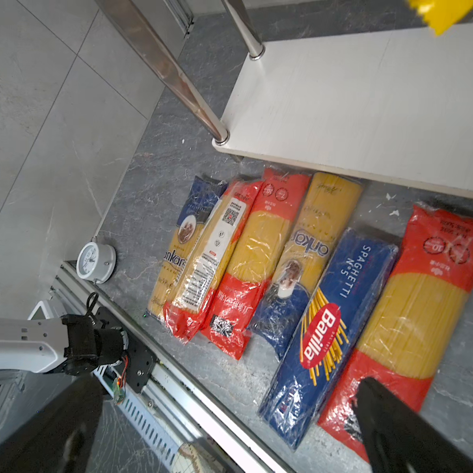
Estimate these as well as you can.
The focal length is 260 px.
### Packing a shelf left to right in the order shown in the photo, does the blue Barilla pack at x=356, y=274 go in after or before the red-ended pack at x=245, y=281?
After.

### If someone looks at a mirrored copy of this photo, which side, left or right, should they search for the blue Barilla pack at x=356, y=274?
Left.

